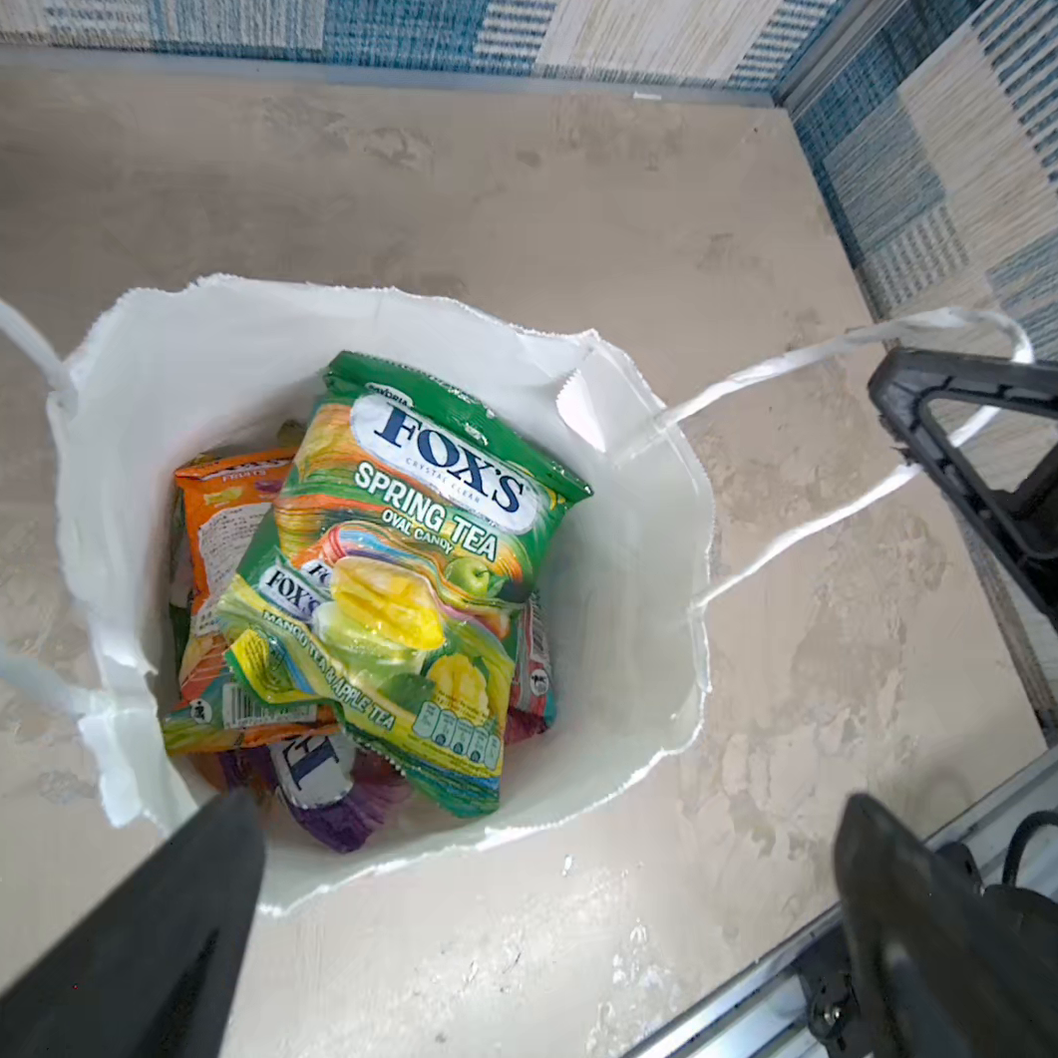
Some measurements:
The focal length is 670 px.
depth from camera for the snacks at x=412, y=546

286mm.

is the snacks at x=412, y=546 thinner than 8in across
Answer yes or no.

Yes.

